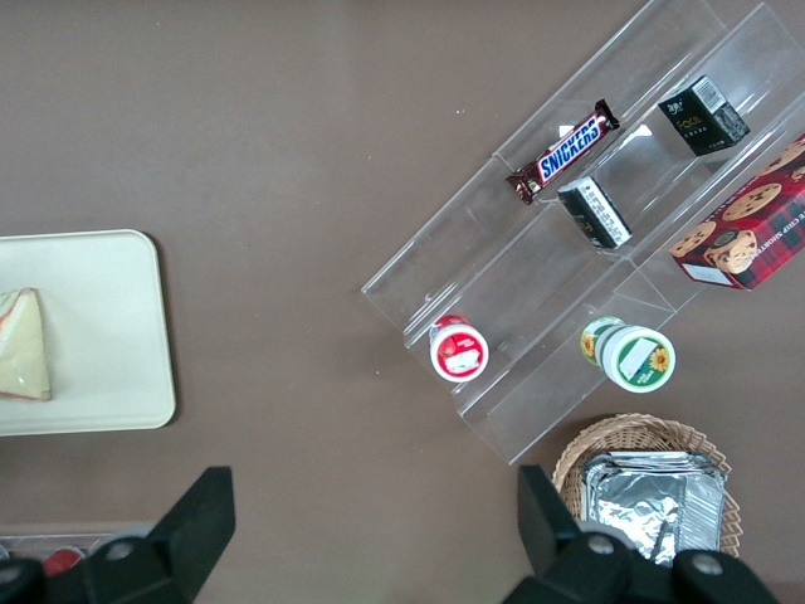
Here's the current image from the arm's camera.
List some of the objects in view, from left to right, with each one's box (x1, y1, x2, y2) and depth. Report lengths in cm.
clear plastic tray: [364, 1, 805, 463], 61.9 cm
white cup with red lid: [429, 315, 489, 383], 43.1 cm
chocolate bar: [507, 99, 620, 204], 50.3 cm
wicker basket: [552, 414, 742, 557], 63.4 cm
chocolate bar: [557, 177, 631, 249], 42.9 cm
white and green container: [581, 316, 675, 393], 39.0 cm

